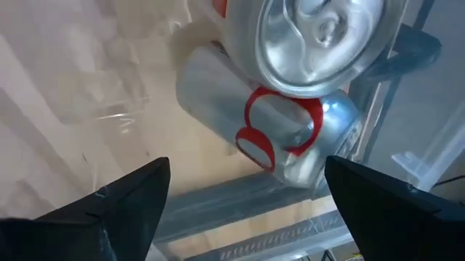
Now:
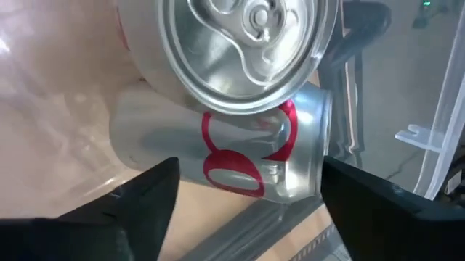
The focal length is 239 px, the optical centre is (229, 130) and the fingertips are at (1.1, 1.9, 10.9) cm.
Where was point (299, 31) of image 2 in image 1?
[352, 46]
